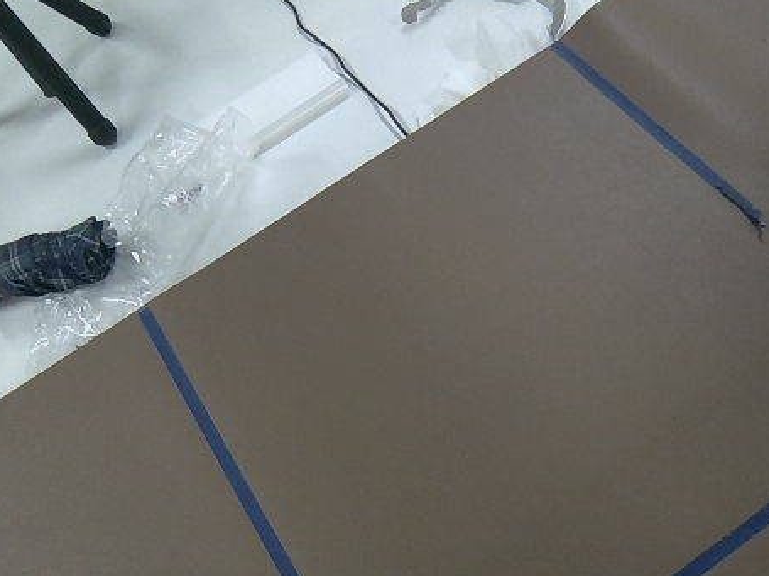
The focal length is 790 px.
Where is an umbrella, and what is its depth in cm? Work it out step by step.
Pixel: (46, 262)
Endpoints: (5, 245), (19, 296)
Span in the image = sqrt((19 - 5)**2 + (296 - 245)**2) = 53 px
True span ~ 4.9 cm
Depth = focal length * true span / span in the image = 790 * 4.9 / 53 = 73.0 cm
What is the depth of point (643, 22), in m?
0.654
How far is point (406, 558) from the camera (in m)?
0.498
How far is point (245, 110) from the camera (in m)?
0.835
